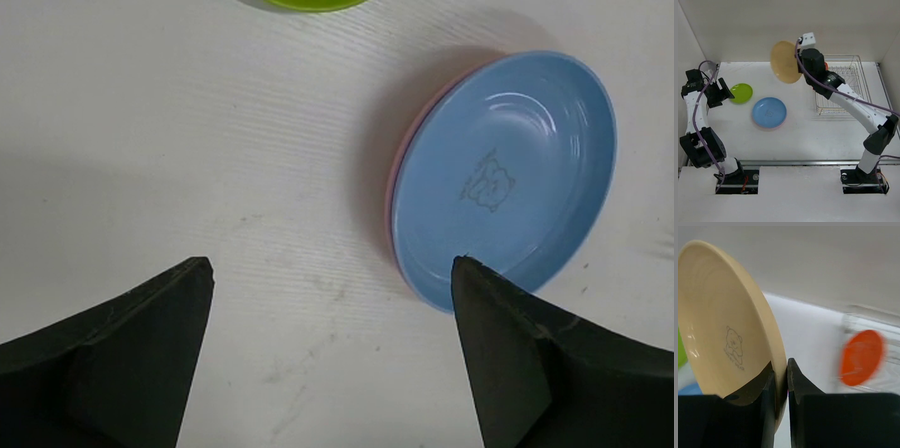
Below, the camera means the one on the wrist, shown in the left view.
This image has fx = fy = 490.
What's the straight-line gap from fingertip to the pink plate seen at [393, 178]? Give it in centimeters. 17.4
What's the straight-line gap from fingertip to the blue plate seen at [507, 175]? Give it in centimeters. 26.0
